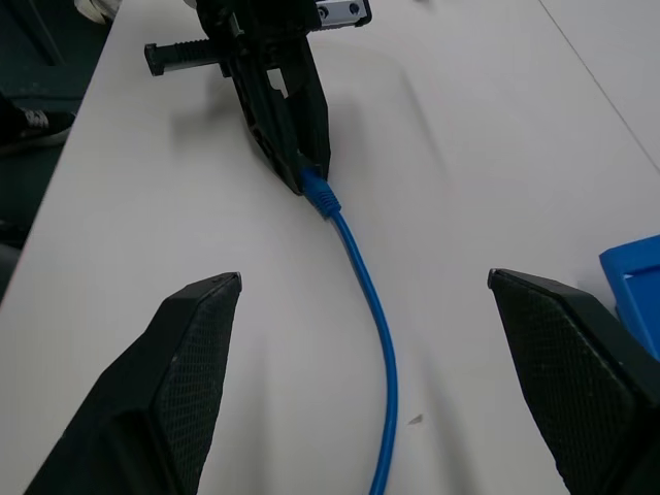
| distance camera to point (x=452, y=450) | 16.4 centimetres. |
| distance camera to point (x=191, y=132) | 22.8 centimetres. |
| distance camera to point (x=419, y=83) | 29.4 centimetres. |
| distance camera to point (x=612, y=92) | 33.4 centimetres. |
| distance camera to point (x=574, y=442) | 6.9 centimetres. |
